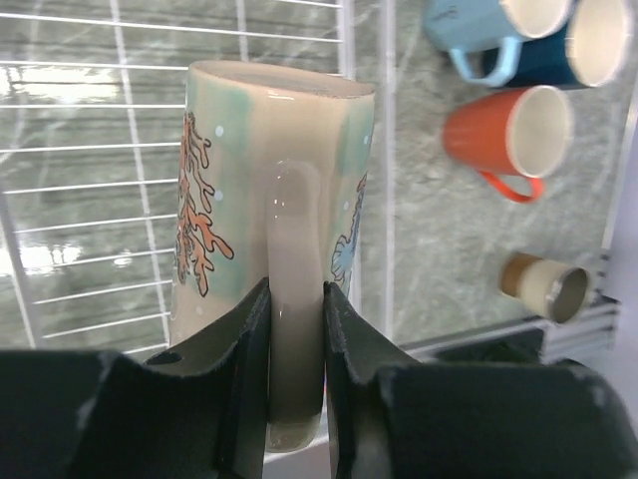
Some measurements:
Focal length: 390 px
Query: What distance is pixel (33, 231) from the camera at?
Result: 29.9 centimetres
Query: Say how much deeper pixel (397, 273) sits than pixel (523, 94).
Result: 11.7 centimetres
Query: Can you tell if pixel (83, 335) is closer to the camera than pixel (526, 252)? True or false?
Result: true
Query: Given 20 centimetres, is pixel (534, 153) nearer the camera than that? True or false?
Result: false
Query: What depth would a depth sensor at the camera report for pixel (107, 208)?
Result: 31.7 centimetres
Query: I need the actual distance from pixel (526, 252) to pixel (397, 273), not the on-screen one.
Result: 21.8 centimetres
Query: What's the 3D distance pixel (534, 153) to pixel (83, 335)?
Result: 45.1 centimetres
